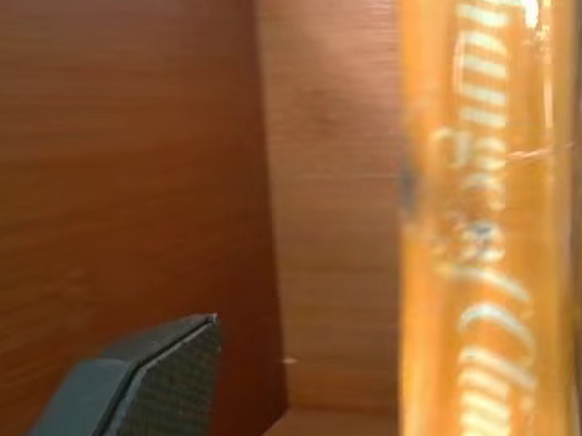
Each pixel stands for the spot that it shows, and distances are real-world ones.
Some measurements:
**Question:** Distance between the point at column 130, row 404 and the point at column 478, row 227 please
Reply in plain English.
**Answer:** Around 1.9in.

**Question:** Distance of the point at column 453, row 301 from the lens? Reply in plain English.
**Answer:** Looks like 3.8in.

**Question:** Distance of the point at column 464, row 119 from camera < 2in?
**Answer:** No.

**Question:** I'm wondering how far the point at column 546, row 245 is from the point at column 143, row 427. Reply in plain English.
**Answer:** Looks like 2.2in.

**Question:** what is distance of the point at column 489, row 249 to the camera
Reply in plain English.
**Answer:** The point at column 489, row 249 sits about 3.7in away.

